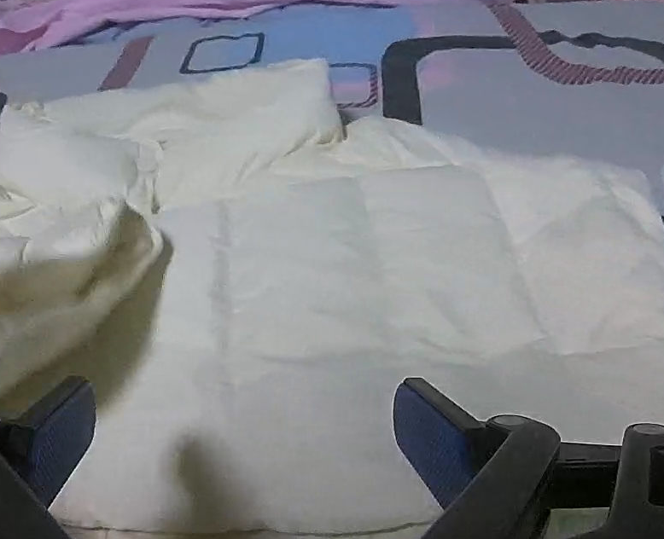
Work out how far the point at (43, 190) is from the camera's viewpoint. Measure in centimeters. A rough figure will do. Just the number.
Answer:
33
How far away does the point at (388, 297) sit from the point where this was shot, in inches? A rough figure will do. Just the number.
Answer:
10
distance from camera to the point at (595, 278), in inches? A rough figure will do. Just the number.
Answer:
10
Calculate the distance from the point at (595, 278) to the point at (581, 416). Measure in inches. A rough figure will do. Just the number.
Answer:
3
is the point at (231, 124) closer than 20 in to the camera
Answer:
Yes
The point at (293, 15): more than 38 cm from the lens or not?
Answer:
Yes
